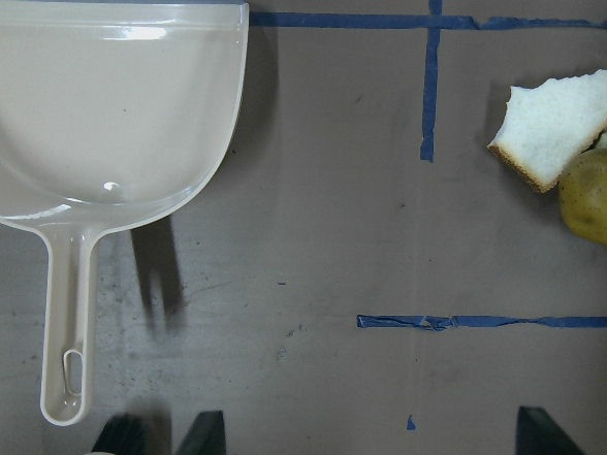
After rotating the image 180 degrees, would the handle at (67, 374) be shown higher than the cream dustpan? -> yes
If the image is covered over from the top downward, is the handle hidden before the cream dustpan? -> no
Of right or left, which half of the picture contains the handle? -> left
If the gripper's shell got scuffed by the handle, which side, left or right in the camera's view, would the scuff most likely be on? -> left
